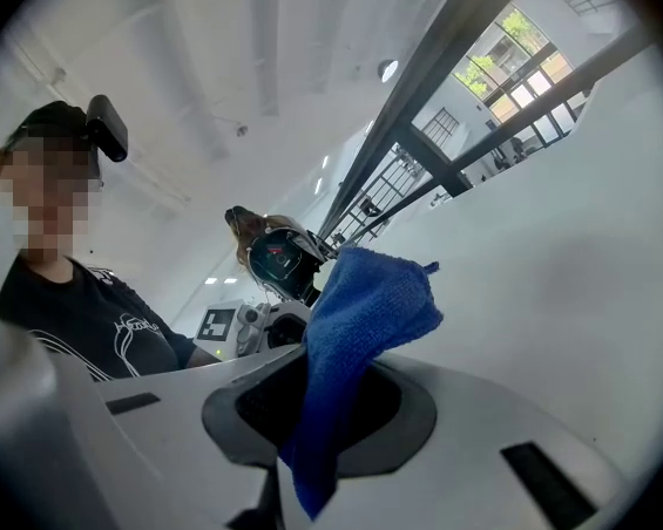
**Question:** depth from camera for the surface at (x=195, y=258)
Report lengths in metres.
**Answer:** 3.048 meters

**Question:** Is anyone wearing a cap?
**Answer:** Yes, the person on the left is wearing a dark cap.

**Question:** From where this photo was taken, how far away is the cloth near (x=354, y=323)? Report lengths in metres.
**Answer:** 0.082 meters

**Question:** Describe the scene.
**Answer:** A tilted, wide-angle view shows a blue cloth in front of the camera, hanging over a dark fitting on a pale surface. A person in a black T-shirt and a cap with a device attached is on the left, and a robot with a dark, glossy face is behind the cloth. The background is a bright indoor space with white walls, dark metal beams and large windows.

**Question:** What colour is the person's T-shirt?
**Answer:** Black with white markings.

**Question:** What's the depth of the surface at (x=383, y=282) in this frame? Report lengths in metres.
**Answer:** 0.090 meters

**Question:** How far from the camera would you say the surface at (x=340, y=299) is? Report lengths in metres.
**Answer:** 0.097 meters

